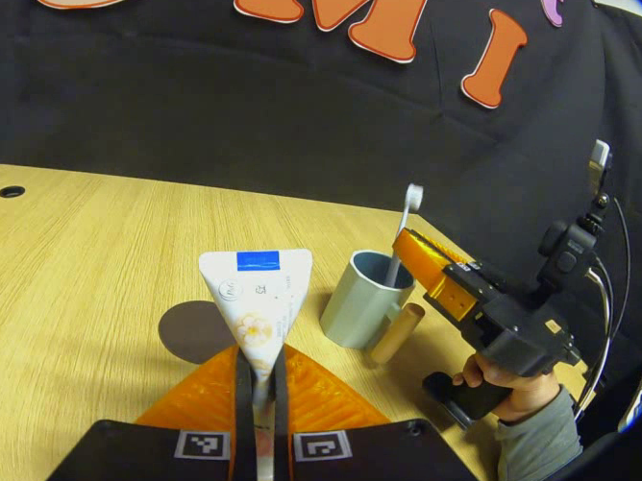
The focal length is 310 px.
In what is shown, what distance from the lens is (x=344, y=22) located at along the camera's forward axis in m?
0.461

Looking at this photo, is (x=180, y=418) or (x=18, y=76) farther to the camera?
(x=18, y=76)

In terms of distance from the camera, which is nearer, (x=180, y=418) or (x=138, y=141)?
(x=180, y=418)

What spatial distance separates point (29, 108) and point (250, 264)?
2.205 ft

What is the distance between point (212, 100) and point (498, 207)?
981mm

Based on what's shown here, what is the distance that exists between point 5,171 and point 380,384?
0.867 metres

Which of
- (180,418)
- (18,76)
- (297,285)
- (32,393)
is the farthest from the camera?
(18,76)

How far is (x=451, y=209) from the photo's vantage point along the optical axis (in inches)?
37.05

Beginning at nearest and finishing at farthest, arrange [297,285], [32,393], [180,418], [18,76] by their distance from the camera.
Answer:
1. [180,418]
2. [297,285]
3. [32,393]
4. [18,76]

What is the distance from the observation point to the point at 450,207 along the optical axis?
0.933 meters

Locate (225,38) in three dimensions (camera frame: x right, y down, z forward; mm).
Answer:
(-154, -414, 423)

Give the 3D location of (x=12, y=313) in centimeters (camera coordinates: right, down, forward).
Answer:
(-35.3, 11.3, 21.4)

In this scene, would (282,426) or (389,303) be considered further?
(389,303)

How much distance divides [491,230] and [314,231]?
0.697m

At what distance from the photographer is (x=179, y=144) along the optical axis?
0.553 meters

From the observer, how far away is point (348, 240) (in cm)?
64.2

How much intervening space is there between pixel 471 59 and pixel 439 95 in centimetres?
16.1

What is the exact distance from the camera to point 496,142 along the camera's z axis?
80.2 cm

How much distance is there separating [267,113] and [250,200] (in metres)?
0.222

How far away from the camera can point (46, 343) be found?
0.217 metres

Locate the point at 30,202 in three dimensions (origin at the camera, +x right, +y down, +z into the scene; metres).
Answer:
(-0.544, -0.072, 0.384)

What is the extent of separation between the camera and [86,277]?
32.6 cm

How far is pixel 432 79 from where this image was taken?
23.91 inches
